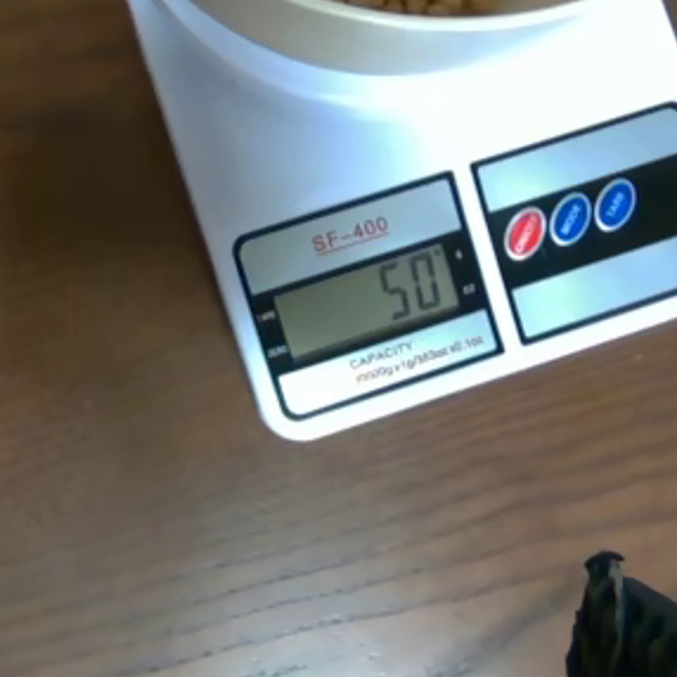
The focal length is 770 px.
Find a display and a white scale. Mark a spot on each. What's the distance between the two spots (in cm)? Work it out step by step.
Display: pixel (391, 294), depth ~ 22.2 cm
White scale: pixel (465, 223), depth ~ 22.2 cm
Difference in the image plane ~ 3.0 cm
Depth difference = 22.2 - 22.2 = 0.0 cm
Distance = sqrt(difference in the image plane**2 + depth difference**2) = sqrt(3.0**2 + 0.0**2) = 3.0 cm
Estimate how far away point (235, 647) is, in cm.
23.1
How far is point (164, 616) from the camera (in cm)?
23.1
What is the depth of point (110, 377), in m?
0.235
